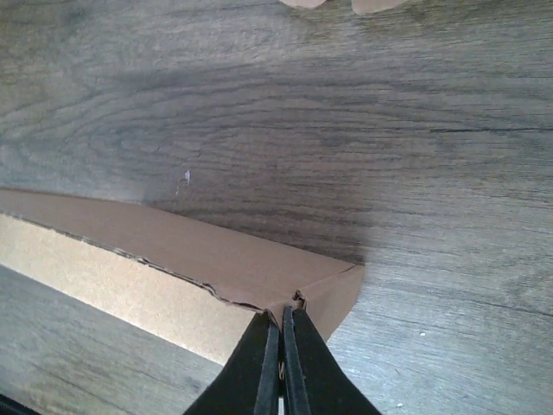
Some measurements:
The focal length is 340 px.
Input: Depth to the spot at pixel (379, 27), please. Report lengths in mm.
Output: 228 millimetres
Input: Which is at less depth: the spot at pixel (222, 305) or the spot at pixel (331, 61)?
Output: the spot at pixel (222, 305)
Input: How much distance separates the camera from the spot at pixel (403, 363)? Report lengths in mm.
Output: 216 millimetres
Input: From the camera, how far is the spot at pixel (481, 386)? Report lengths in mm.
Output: 199 millimetres
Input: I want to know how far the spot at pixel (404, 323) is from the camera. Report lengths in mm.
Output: 216 millimetres
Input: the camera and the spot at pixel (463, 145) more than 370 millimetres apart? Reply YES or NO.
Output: NO
